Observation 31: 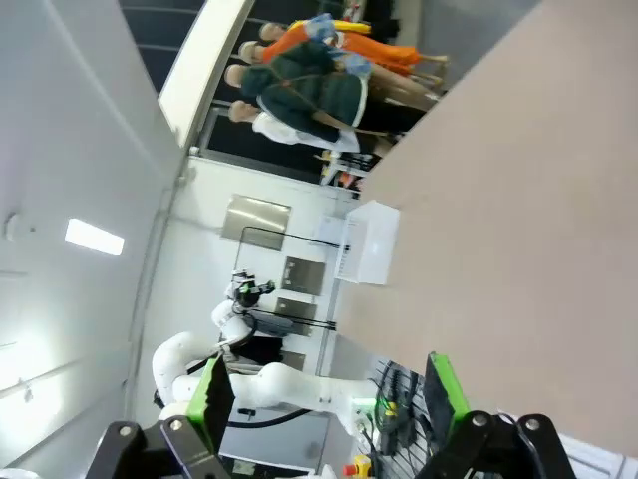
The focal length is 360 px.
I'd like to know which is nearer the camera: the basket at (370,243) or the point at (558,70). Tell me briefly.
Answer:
Should be the point at (558,70).
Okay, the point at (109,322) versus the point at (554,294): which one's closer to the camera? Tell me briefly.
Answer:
Should be the point at (554,294).
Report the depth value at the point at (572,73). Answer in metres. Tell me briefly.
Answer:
It's 0.34 metres away.
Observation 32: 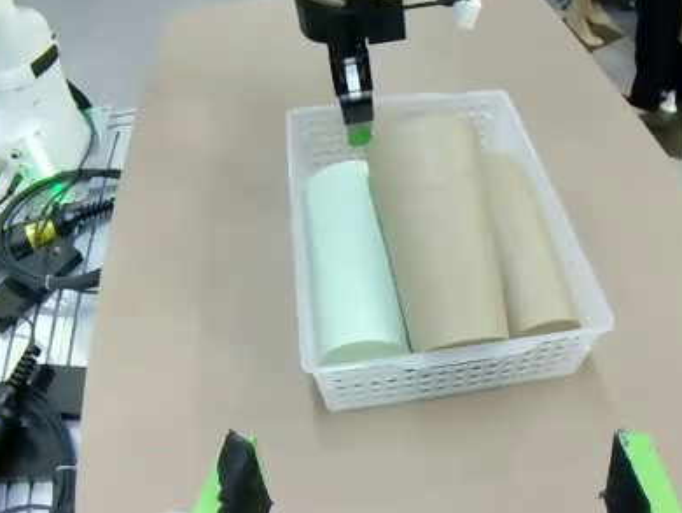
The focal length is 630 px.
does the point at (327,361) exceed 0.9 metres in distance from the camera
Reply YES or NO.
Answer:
NO
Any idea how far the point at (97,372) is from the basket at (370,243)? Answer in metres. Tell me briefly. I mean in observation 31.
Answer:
Close to 3.10 metres.
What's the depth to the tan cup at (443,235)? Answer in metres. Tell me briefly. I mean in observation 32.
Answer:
It's about 0.41 metres away.
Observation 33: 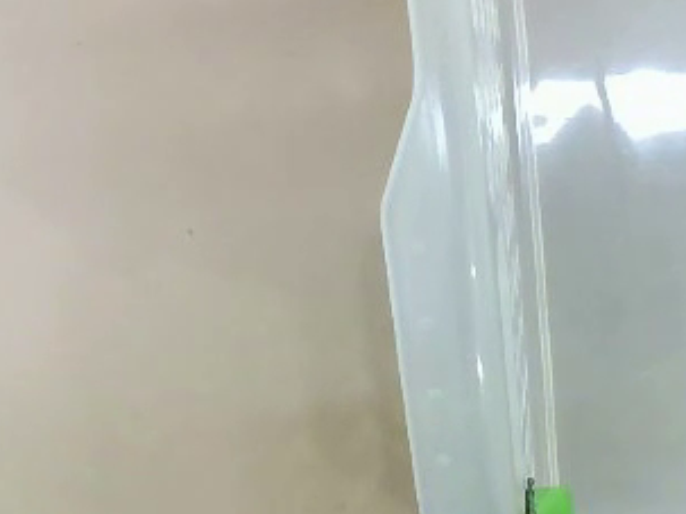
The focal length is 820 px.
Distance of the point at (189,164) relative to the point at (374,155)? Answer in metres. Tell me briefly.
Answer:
approx 0.04 metres
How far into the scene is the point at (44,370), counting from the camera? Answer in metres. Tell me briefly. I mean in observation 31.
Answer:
It's about 1.91 metres away.
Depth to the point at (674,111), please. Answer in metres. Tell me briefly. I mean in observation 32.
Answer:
I'd say 2.02 metres.
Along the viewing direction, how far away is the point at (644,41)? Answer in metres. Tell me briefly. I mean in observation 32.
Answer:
It's roughly 1.89 metres from the lens.
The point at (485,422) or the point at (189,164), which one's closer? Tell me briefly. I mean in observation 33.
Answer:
Looks like the point at (485,422).
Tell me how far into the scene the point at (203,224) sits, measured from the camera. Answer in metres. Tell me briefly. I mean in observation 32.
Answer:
0.60 metres.
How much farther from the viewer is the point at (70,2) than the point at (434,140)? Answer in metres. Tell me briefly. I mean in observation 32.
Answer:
Around 2.55 metres, I think.
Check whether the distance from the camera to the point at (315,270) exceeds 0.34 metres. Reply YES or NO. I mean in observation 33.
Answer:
NO
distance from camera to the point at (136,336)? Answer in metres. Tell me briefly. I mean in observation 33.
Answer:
Roughly 0.20 metres.
